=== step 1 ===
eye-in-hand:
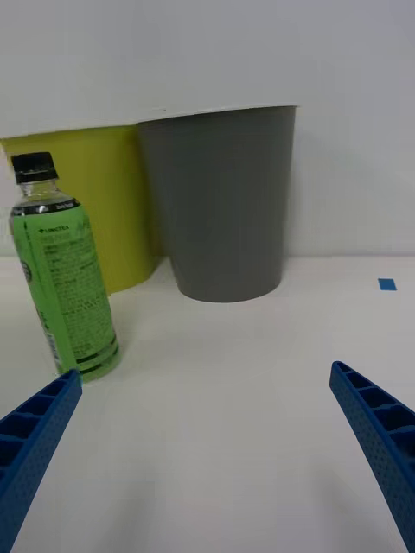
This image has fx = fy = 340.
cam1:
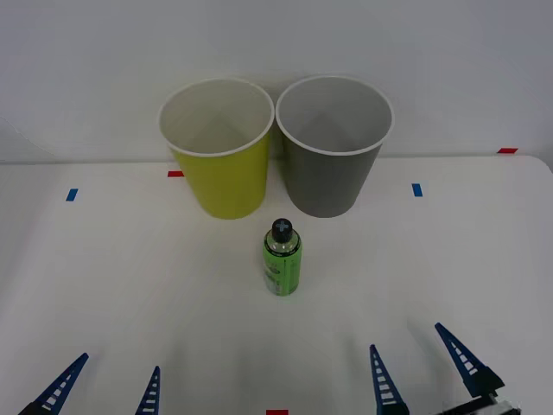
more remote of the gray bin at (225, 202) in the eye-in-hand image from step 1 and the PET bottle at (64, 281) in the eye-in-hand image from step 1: gray bin
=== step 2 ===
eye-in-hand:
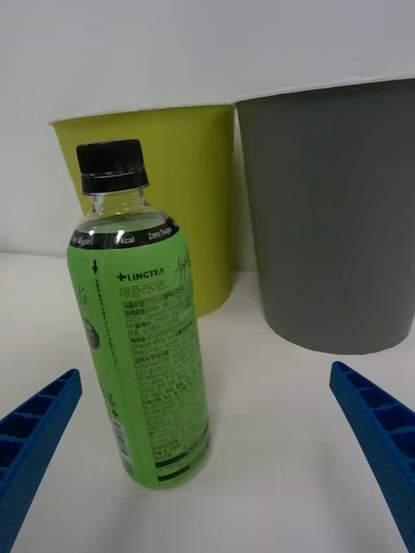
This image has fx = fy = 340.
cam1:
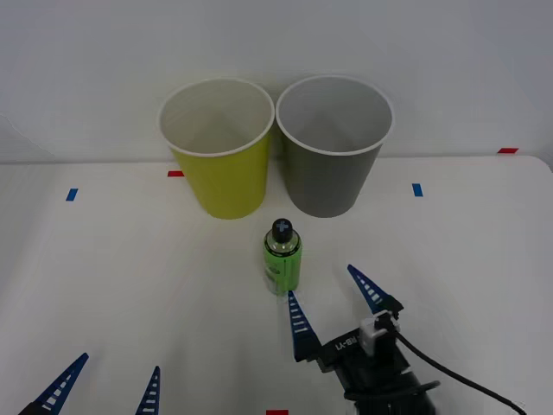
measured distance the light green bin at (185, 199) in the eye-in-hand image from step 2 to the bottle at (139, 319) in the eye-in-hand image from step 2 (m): 0.20
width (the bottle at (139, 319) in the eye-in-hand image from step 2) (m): 0.06
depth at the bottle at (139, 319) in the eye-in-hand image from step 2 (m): 0.16
